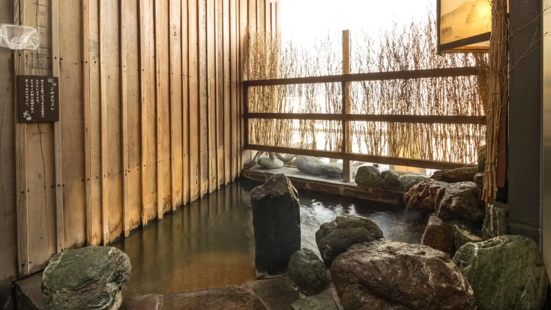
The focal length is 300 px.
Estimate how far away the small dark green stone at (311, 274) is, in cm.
189.0
